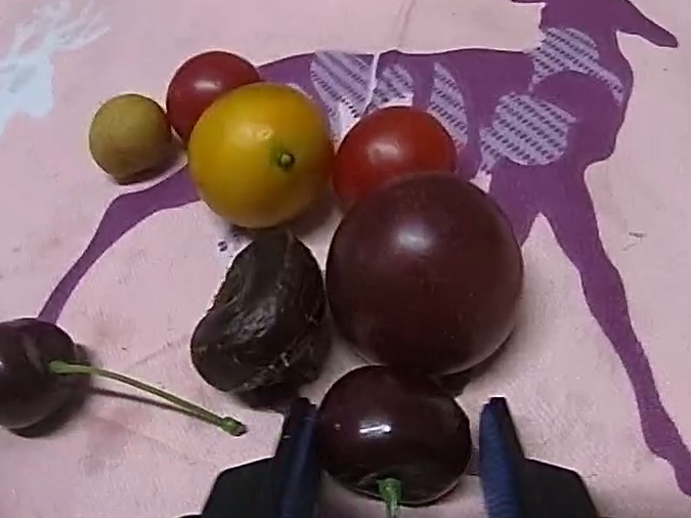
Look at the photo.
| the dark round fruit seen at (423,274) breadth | 38mm |
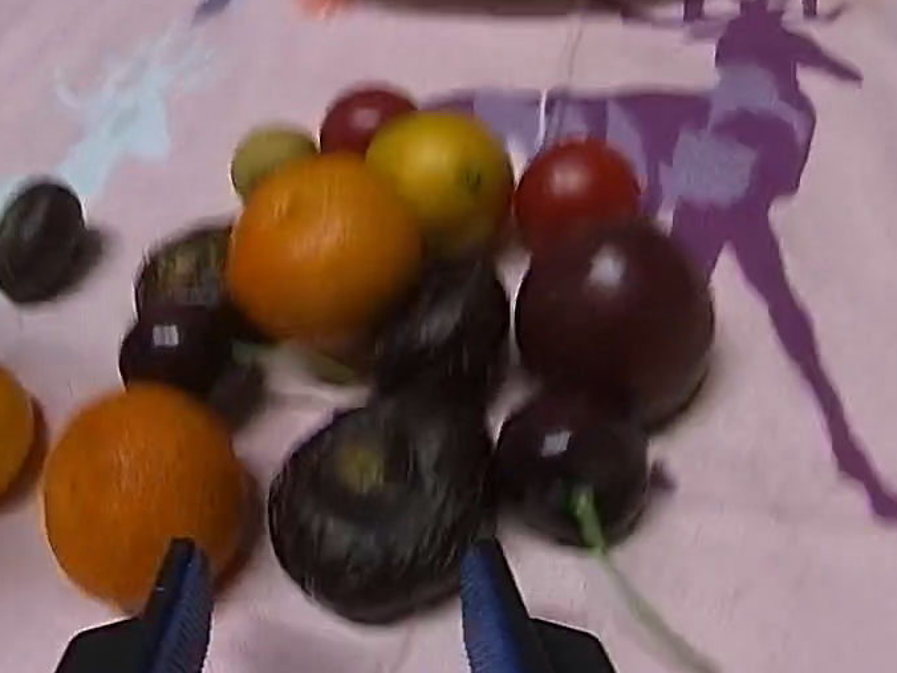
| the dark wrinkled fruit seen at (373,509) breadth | 41mm |
